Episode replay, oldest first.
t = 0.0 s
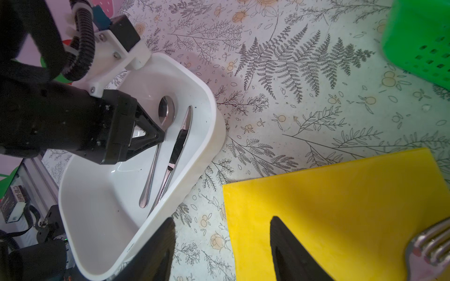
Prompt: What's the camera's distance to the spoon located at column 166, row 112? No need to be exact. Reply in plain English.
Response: The estimated depth of the spoon located at column 166, row 112 from the camera is 0.25 meters.

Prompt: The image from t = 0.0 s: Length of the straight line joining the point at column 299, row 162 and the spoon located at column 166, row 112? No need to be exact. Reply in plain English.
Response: The vector from the point at column 299, row 162 to the spoon located at column 166, row 112 has a length of 0.20 meters.

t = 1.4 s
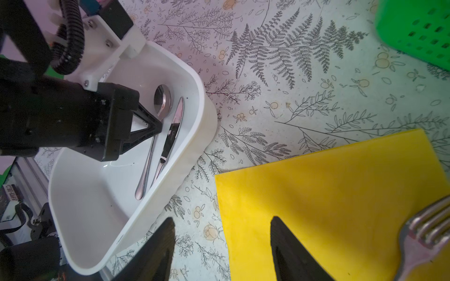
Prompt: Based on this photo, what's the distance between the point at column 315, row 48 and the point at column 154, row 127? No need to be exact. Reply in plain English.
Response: Taking depth into account, the point at column 315, row 48 and the point at column 154, row 127 are 0.23 meters apart.

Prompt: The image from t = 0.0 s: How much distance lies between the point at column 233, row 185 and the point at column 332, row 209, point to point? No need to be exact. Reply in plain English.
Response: A string stretched from the point at column 233, row 185 to the point at column 332, row 209 would measure 0.10 meters.

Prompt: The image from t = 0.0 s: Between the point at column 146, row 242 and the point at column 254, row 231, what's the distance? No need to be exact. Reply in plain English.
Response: The distance separating the point at column 146, row 242 and the point at column 254, row 231 is roughly 0.14 meters.

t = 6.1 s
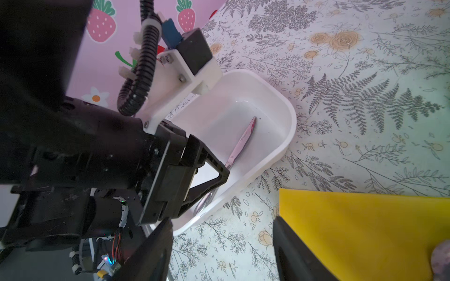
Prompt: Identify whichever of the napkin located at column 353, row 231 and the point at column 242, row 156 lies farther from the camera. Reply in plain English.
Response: In this photo, of the napkin located at column 353, row 231 and the point at column 242, row 156, the more distant one is the point at column 242, row 156.

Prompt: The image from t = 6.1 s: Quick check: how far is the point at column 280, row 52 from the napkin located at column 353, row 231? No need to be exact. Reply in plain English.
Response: Measured point to point, the point at column 280, row 52 and the napkin located at column 353, row 231 are 0.30 meters apart.

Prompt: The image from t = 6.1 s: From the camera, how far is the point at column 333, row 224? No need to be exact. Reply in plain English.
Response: As far as I can tell, the point at column 333, row 224 is 0.19 meters from the camera.

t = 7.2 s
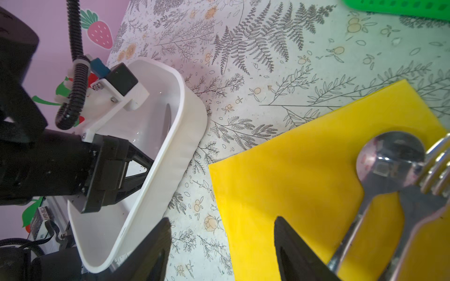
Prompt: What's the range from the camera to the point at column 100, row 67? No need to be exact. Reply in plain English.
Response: The depth of the point at column 100, row 67 is 0.17 meters.

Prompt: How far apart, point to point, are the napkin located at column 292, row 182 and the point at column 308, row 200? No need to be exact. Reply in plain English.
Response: The distance from the napkin located at column 292, row 182 to the point at column 308, row 200 is 0.02 meters.

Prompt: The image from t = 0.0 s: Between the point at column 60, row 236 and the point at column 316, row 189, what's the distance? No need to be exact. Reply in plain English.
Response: The distance of the point at column 60, row 236 from the point at column 316, row 189 is about 0.41 meters.

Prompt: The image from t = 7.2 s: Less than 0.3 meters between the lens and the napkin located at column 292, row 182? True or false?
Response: true

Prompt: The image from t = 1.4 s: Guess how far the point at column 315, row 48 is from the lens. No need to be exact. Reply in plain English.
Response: The camera sees the point at column 315, row 48 at a depth of 0.18 meters.

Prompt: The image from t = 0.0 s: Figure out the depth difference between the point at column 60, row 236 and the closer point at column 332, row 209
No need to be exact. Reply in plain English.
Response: The difference in camera distance, the point at column 60, row 236 minus the point at column 332, row 209, is 0.12 meters.

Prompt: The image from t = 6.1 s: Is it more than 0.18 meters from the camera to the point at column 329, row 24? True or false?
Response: true

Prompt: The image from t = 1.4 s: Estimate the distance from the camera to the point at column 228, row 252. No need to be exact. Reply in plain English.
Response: The depth of the point at column 228, row 252 is 0.17 meters.

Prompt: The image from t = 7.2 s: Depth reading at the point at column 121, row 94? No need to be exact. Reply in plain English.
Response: The camera sees the point at column 121, row 94 at a depth of 0.18 meters.

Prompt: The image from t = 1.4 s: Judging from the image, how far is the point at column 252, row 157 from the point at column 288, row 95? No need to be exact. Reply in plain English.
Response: The point at column 252, row 157 and the point at column 288, row 95 sit about 0.08 meters from each other.

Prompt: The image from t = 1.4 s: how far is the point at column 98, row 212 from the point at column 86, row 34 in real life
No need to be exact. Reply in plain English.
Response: The 3D distance between the point at column 86, row 34 and the point at column 98, row 212 comes to 0.22 meters.

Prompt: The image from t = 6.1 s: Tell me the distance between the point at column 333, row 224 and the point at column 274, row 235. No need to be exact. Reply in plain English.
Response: In the real scene, the point at column 333, row 224 and the point at column 274, row 235 are separated by 0.15 meters, point to point.

